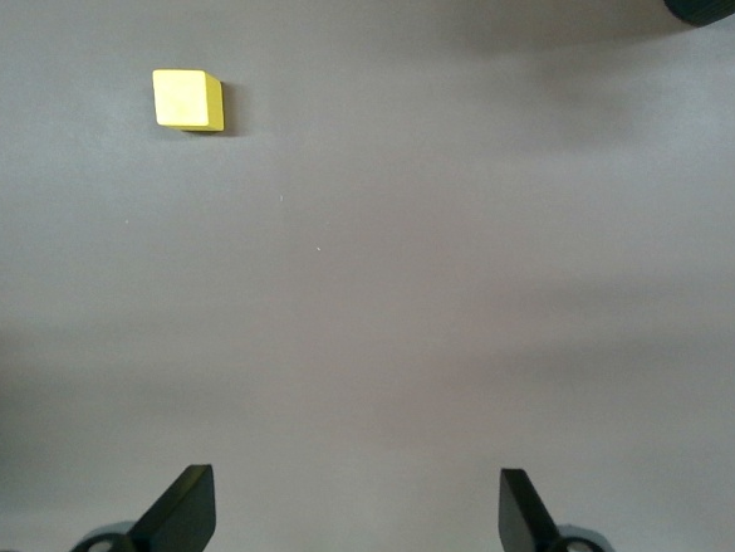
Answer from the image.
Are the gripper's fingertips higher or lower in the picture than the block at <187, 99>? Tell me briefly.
In the picture, the gripper's fingertips appear lower than the block at <187, 99>.
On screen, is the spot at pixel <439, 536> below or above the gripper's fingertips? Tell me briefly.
In the image, the spot at pixel <439, 536> is below the gripper's fingertips.
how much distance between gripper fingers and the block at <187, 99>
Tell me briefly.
Measured at the fingertips, my distance to the block at <187, 99> is 16.9 inches.
